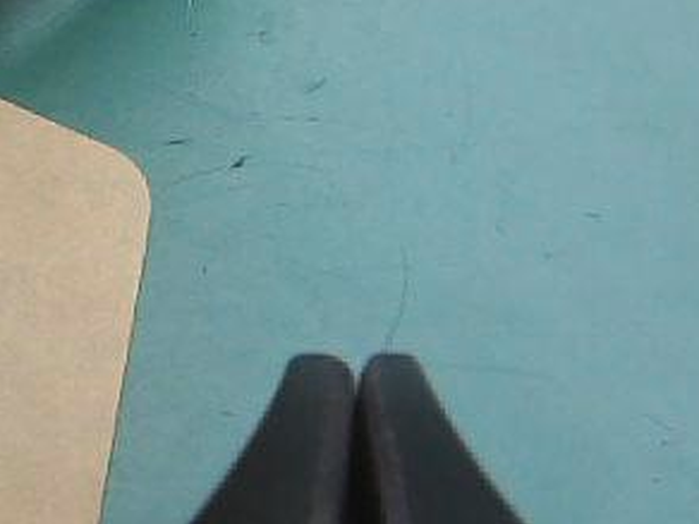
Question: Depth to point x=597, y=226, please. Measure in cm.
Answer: 33.9 centimeters.

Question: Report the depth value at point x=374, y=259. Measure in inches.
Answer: 12.9 inches.

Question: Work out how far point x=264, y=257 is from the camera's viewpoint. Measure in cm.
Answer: 32.3 centimeters.

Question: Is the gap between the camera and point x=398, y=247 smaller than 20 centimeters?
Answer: No.

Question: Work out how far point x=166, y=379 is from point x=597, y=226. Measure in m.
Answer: 0.128 meters.

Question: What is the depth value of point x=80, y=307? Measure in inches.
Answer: 12.3 inches.

